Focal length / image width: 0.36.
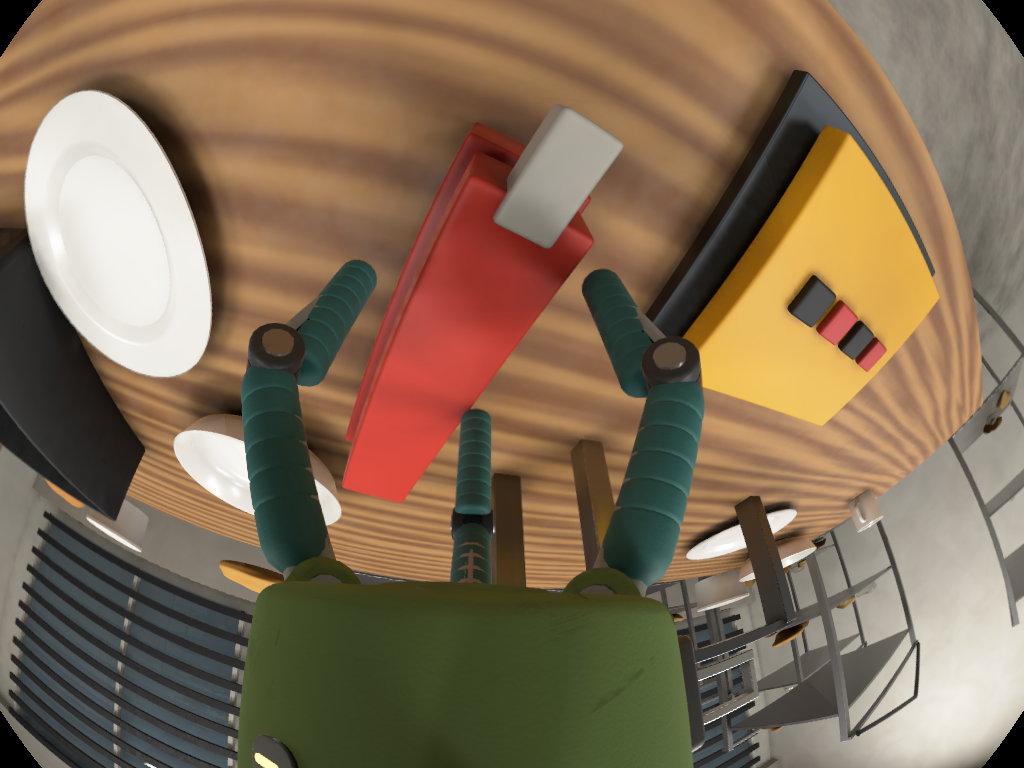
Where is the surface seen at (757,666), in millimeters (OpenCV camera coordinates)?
(3124, 3595, 2909)

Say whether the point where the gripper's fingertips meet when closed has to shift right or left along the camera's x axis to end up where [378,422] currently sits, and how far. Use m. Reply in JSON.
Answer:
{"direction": "left", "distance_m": 0.052}

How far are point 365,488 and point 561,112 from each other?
227mm

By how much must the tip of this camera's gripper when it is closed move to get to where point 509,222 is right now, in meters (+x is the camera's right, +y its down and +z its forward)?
(0.012, -0.032, -0.031)

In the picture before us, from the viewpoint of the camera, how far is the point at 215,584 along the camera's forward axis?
1.919 meters

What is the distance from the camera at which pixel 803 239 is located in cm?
13.7

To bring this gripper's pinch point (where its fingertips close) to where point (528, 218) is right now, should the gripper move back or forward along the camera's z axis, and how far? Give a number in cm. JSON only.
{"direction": "back", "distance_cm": 3.2}

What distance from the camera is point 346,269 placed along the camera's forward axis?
10.2cm

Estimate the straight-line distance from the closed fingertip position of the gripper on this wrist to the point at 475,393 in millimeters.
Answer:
32

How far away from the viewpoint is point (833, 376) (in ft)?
0.709

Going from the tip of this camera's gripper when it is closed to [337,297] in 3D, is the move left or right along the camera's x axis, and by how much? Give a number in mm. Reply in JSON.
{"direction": "left", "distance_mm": 36}

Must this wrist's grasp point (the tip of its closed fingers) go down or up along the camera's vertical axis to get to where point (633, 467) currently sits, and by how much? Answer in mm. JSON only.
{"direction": "down", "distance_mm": 31}

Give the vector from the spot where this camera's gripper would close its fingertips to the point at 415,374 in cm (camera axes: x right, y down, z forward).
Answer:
(-2.7, 1.1, 1.7)

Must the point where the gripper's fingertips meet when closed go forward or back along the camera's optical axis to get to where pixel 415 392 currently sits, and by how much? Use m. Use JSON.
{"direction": "forward", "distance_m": 0.025}

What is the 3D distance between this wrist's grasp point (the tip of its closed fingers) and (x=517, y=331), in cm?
1.5

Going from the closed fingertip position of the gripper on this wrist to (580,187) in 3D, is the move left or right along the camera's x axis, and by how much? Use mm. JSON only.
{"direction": "right", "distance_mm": 31}

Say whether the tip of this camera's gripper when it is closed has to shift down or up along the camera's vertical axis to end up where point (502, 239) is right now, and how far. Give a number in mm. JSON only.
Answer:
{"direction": "up", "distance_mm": 29}

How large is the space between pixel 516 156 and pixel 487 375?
0.087m

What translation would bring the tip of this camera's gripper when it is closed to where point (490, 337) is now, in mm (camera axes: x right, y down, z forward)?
(5, -2, 4)

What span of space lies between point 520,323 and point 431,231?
0.186 feet
